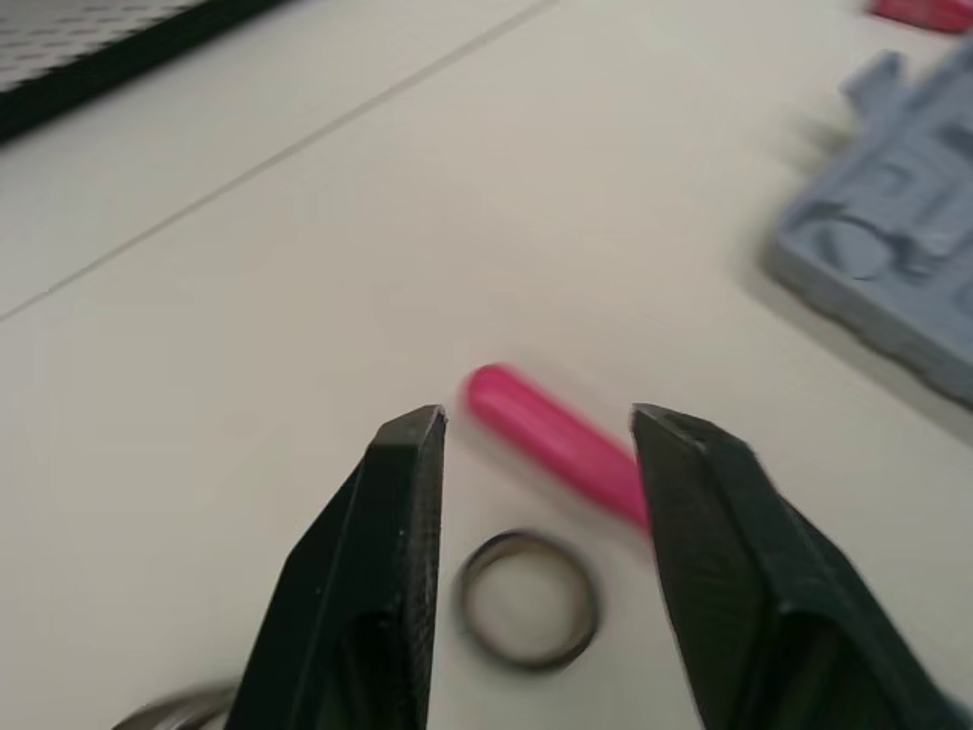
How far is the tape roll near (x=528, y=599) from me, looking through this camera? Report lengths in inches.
7.1 in or so.
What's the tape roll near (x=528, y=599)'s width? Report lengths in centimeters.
Around 4.1 cm, I'd say.
